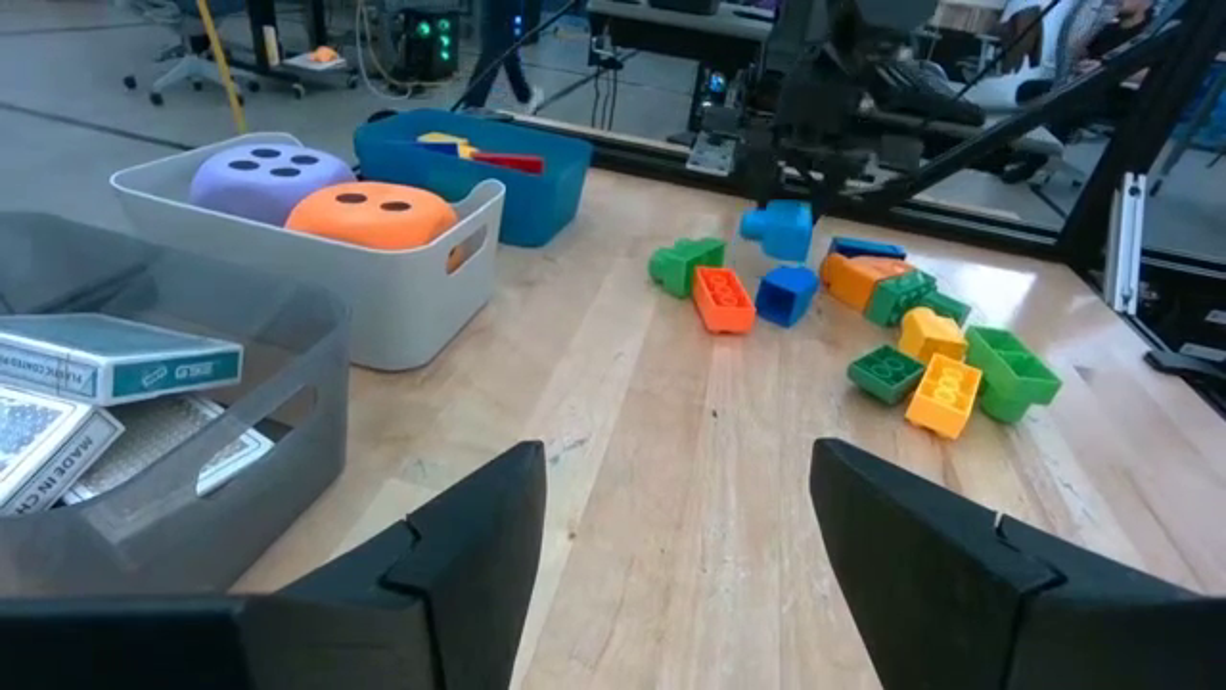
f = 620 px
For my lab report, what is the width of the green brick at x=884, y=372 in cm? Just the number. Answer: 3.7
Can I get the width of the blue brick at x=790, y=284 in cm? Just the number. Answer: 4.0
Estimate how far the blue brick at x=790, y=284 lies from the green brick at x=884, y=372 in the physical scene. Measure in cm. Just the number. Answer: 10.3
